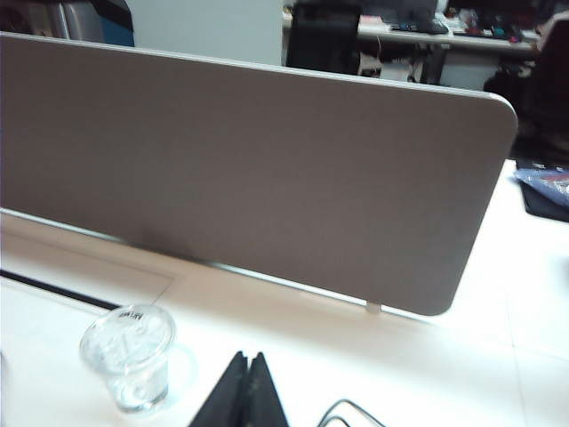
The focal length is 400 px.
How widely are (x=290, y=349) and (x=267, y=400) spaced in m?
0.504

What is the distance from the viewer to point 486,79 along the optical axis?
3307mm

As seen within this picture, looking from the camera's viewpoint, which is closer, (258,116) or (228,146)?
(258,116)

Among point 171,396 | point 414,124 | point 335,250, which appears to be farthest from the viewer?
point 335,250

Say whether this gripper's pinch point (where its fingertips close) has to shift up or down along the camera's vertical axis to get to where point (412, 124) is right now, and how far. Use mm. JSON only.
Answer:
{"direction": "up", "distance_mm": 135}

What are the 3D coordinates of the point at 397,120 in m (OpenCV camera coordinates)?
(0.121, -0.103, 0.454)

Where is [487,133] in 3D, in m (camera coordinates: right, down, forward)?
(0.210, -0.083, 0.432)

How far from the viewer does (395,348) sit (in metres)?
0.571

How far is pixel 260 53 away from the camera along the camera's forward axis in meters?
2.239

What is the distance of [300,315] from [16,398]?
373 millimetres

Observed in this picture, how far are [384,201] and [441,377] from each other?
0.804 ft

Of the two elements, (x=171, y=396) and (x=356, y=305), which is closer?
(x=171, y=396)

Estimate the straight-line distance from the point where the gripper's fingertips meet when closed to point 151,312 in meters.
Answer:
0.401

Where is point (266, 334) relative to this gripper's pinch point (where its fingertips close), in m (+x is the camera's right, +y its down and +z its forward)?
(-0.025, 0.139, 0.485)

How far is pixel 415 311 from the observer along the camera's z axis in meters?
0.595

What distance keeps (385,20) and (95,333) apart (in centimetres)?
375.1

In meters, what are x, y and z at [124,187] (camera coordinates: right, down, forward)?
(-0.264, -0.040, 0.646)

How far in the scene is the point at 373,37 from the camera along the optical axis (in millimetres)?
3288

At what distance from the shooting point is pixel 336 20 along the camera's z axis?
265.6 centimetres

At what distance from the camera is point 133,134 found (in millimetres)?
584

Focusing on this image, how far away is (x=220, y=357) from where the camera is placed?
54.4 centimetres

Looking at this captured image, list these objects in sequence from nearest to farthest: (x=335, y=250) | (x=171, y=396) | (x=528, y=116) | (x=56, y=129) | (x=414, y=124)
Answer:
(x=414, y=124)
(x=171, y=396)
(x=335, y=250)
(x=56, y=129)
(x=528, y=116)

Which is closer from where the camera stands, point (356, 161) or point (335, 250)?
point (356, 161)

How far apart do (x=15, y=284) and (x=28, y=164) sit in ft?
0.660

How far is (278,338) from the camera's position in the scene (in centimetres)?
57.5

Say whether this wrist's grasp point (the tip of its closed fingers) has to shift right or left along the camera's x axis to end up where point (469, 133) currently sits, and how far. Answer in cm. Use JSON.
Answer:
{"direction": "right", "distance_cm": 20.3}

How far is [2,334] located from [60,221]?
0.796 feet
